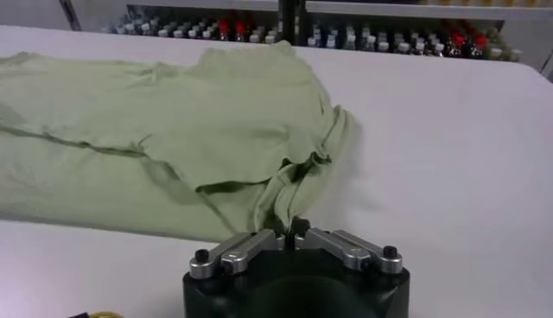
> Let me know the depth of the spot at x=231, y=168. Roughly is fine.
28 centimetres, roughly.
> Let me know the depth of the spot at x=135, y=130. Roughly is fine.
33 centimetres, roughly.
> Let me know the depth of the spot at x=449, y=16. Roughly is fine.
106 centimetres, roughly.
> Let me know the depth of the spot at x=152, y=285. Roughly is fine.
21 centimetres, roughly.
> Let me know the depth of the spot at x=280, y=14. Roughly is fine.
109 centimetres, roughly.
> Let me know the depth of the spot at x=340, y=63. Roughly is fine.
48 centimetres, roughly.
